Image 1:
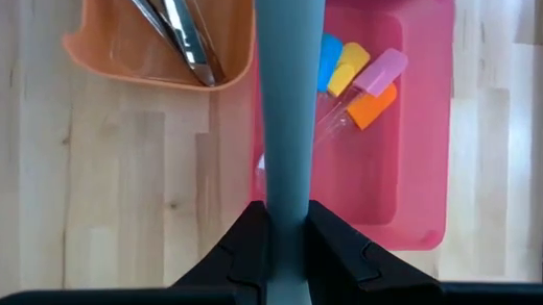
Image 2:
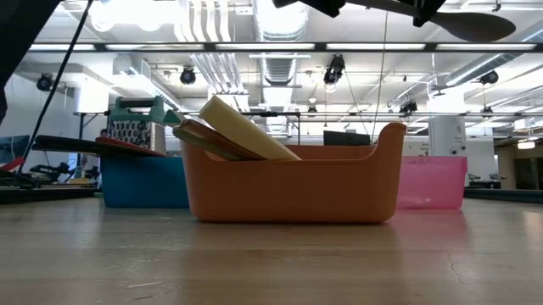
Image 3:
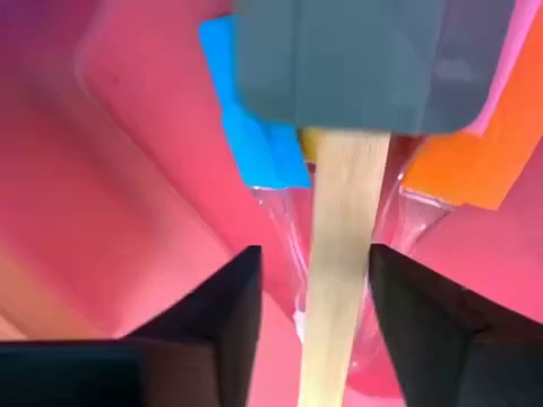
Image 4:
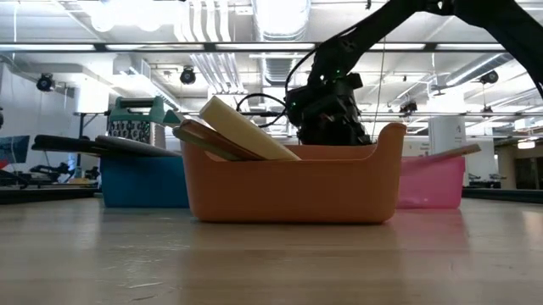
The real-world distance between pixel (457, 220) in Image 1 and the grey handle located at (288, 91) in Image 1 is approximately 15.4 inches.
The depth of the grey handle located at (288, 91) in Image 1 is 3.2 inches.
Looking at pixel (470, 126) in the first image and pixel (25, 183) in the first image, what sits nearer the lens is pixel (25, 183) in the first image.
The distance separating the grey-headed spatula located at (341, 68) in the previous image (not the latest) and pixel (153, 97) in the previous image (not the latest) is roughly 3.9 inches.
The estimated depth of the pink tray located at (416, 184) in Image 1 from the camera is 14.2 inches.
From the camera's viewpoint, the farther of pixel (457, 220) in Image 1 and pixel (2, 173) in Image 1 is pixel (457, 220) in Image 1.
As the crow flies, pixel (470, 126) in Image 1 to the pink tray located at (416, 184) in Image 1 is 4.3 inches.
